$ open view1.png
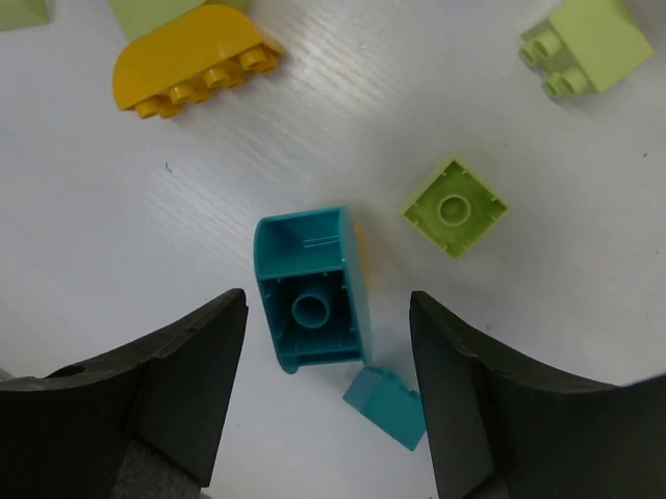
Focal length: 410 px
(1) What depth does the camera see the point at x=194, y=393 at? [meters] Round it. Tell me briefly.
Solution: Close to 0.10 metres.
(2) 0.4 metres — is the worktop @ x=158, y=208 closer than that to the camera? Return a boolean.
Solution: True
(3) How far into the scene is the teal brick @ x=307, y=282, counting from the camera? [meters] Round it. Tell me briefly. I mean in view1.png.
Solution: 0.15 metres or so.
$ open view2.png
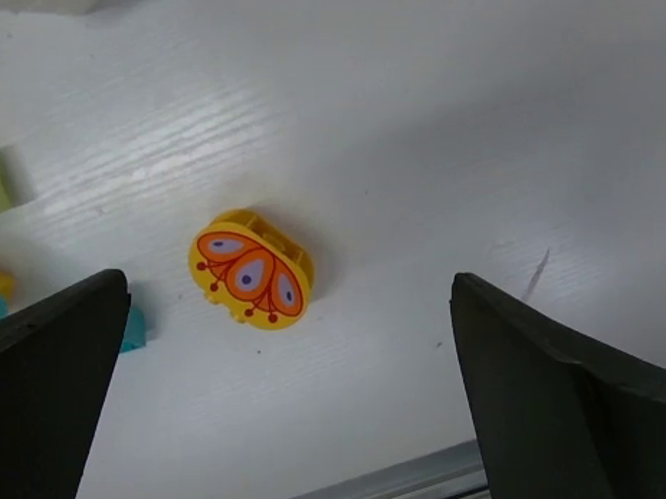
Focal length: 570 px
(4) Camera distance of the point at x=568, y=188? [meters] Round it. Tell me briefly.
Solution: Depth: 0.28 metres.
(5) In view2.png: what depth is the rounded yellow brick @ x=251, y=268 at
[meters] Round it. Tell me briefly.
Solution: Somewhere near 0.27 metres.
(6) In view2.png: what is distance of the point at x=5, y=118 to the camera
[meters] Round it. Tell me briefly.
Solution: 0.28 metres, roughly.
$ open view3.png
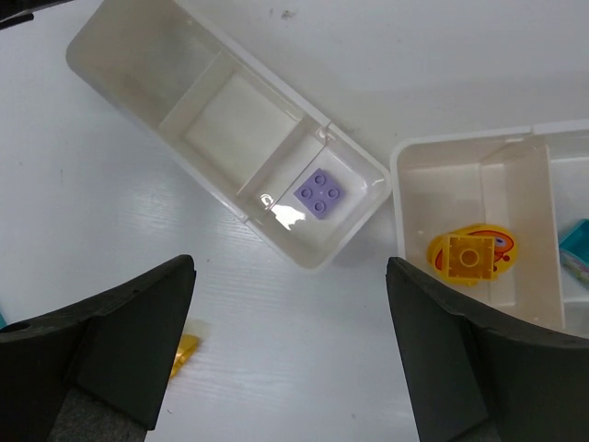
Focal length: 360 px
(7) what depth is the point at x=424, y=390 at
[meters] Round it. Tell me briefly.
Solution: It's about 0.10 metres away.
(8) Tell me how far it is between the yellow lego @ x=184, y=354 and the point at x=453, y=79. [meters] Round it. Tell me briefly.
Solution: Roughly 0.34 metres.
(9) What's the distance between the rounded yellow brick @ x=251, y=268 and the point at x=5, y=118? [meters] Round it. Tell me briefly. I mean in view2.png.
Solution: Estimated: 0.15 metres.
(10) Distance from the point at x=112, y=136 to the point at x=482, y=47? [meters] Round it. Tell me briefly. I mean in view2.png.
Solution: About 0.19 metres.
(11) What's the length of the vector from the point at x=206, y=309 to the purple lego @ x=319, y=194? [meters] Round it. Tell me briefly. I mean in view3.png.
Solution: My estimate is 0.15 metres.
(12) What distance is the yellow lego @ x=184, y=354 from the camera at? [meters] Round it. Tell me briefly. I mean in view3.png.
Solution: Looks like 0.32 metres.
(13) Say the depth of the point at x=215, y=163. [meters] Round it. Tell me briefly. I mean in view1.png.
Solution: Its depth is about 0.19 metres.
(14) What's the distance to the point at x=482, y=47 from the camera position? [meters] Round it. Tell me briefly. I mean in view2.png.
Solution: Roughly 0.27 metres from the viewpoint.
